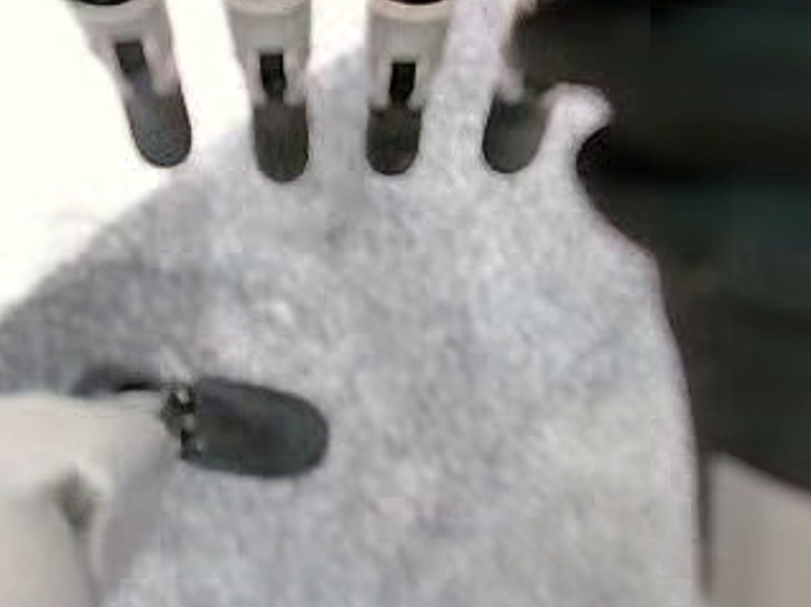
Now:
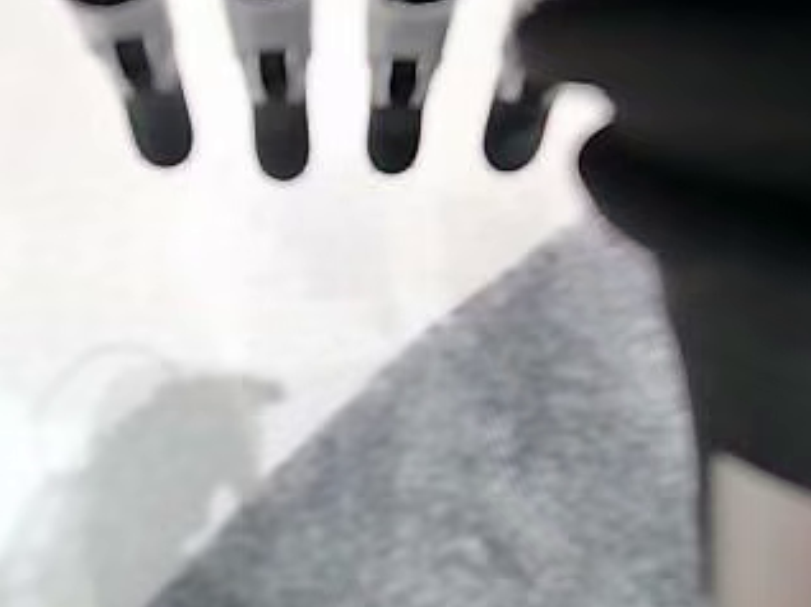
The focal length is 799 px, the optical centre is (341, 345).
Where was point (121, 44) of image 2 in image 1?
on the gripper
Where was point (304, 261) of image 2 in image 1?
hidden
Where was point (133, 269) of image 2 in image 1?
out of view
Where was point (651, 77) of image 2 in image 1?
on the gripper
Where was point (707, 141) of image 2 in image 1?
on the gripper
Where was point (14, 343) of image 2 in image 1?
out of view
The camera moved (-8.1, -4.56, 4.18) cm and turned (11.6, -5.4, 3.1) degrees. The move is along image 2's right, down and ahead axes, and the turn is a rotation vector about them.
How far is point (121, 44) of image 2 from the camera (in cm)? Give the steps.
Match in image 1: it moves with the camera, so can't triangulate
Depth by eye ≈ 15.9 cm
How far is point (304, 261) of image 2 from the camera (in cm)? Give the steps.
Match in image 1: hidden, so can't triangulate
Depth by eye ≈ 64.2 cm
